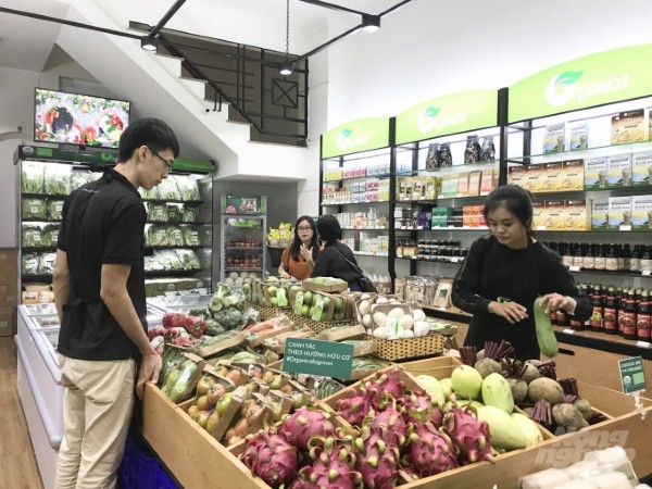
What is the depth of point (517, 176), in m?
4.723
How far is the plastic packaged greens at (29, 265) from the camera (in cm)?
646.5
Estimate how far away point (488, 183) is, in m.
5.027
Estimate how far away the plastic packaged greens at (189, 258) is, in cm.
756.6
